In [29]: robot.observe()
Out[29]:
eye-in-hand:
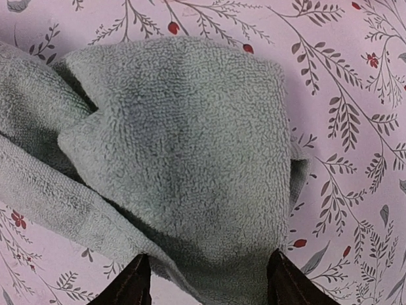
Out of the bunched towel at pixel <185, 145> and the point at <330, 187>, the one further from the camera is the point at <330, 187>.
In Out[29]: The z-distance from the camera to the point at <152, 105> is 8 centimeters.
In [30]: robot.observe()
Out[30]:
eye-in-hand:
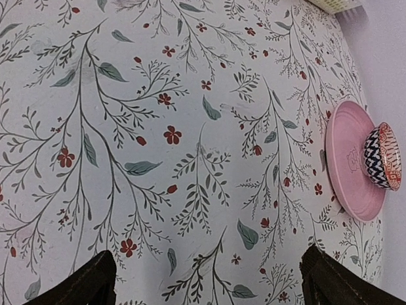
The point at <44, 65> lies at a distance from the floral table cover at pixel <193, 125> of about 16 centimeters.
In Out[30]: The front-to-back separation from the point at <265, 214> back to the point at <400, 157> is 11 centimeters.
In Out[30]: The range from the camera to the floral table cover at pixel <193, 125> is 21 centimeters.
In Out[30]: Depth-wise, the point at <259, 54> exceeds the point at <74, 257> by 13 centimeters.
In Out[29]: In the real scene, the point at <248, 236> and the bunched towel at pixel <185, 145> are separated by 5 centimeters, point to point.
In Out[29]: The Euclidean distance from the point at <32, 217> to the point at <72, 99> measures 7 centimeters.
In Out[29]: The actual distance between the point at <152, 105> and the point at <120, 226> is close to 5 centimeters.
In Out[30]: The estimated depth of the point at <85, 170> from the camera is 16 centimeters.
